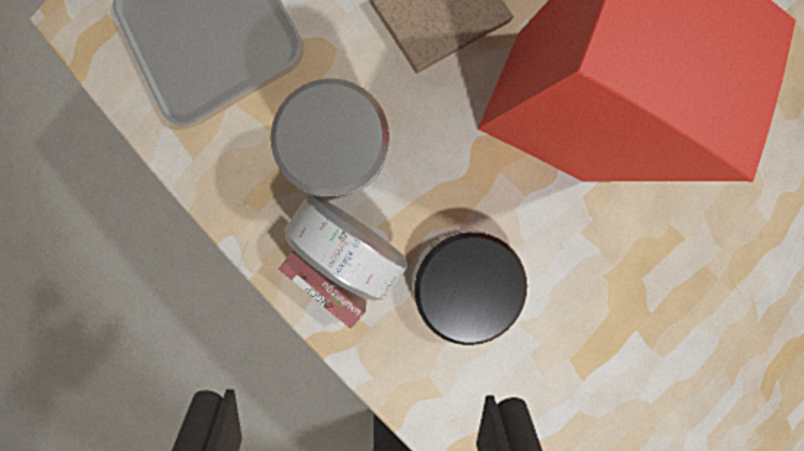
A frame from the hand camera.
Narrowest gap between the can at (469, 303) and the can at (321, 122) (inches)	2.5 inches
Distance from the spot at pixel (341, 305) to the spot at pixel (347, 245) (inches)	2.4 inches
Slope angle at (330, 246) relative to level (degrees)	12°
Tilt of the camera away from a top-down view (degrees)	5°
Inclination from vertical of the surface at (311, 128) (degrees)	90°
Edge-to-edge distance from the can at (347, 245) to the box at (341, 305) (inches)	0.2 inches
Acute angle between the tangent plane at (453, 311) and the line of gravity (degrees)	90°
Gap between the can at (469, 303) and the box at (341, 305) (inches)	1.4 inches
